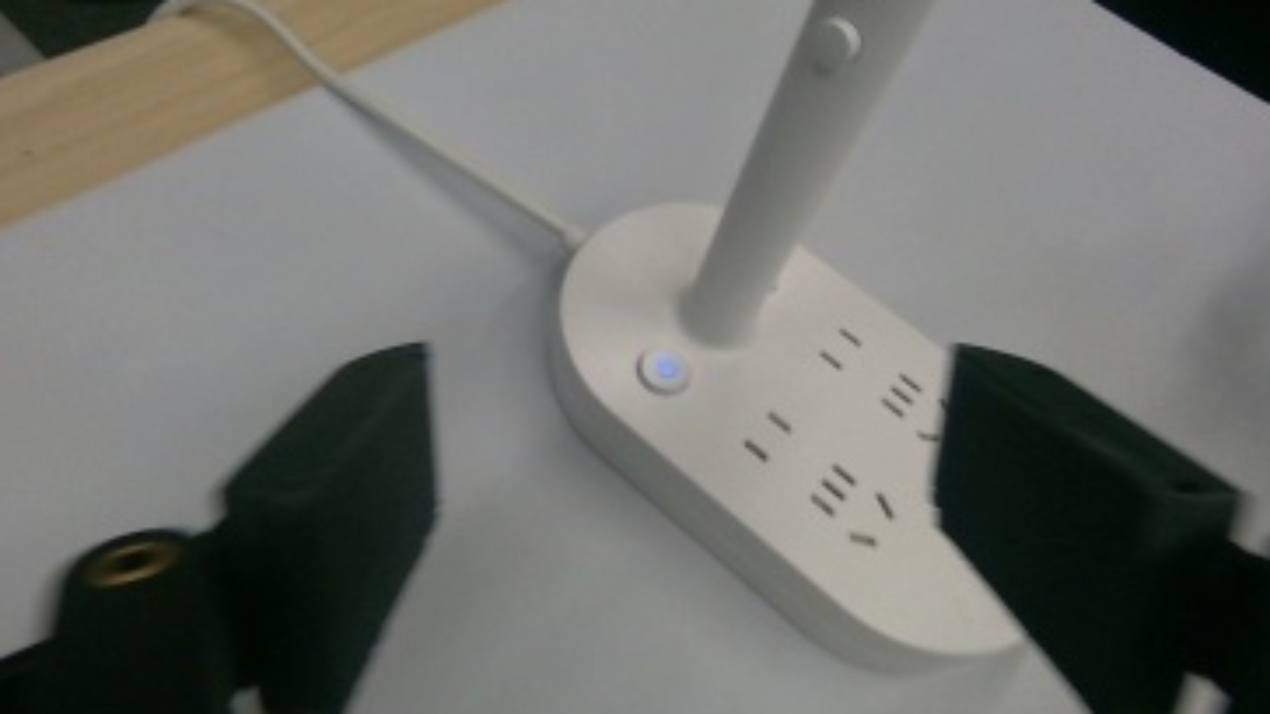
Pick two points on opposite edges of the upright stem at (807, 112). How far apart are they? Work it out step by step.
Physical span ≈ 2.0 cm
Edges: (775, 93), (853, 139)
Span in the image = √((853 − 775)² + (139 − 93)²) = 91 px
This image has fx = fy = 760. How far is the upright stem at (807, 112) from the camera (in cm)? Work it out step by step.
Depth = focal length × physical span / span in the image = 760 × 2.0 / 91 = 16.7 cm
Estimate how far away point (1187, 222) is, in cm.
36.0
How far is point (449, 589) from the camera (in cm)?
21.7
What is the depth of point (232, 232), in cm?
27.0
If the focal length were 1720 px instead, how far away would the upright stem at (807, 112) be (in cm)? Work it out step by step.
Depth = focal length × physical span / span in the image = 1720 × 2.0 / 91 = 37.8 cm
